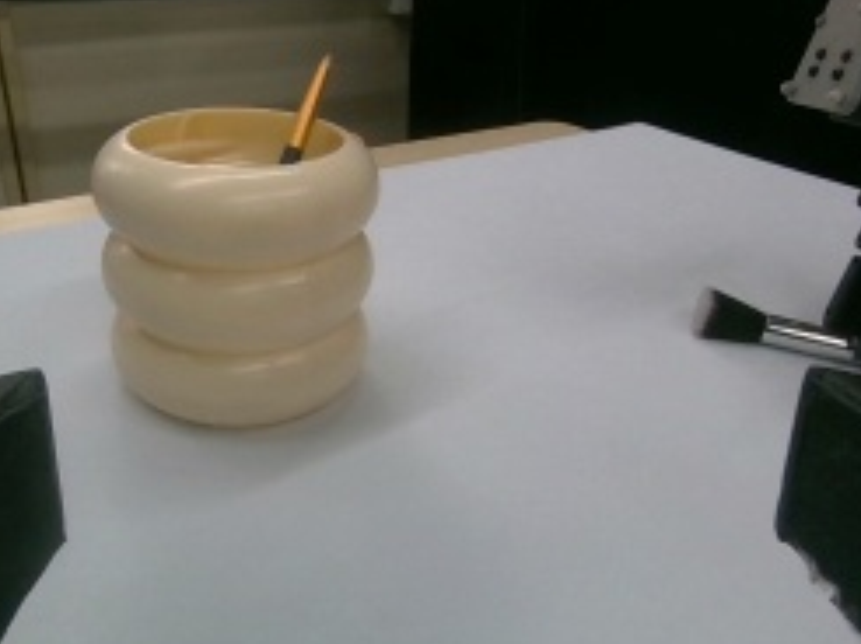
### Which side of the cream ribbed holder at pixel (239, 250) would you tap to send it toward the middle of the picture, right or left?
left

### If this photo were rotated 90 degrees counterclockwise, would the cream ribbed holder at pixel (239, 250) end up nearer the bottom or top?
bottom

